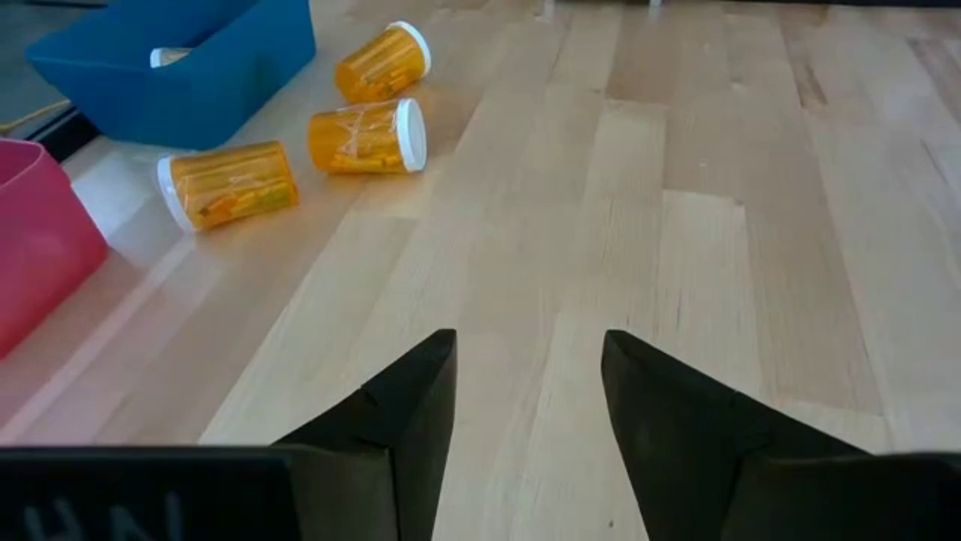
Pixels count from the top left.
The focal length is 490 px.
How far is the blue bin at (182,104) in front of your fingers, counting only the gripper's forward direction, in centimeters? About 25.8 cm, forward only.
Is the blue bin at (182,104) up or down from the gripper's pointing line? In gripper coordinates, pointing straight at the blue bin at (182,104) requires the gripper to move up.
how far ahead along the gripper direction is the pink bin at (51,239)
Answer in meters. Approx. 0.155 m.
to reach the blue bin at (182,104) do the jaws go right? no
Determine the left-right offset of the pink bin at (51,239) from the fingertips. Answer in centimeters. Roughly 24.6 cm left for the pink bin at (51,239).
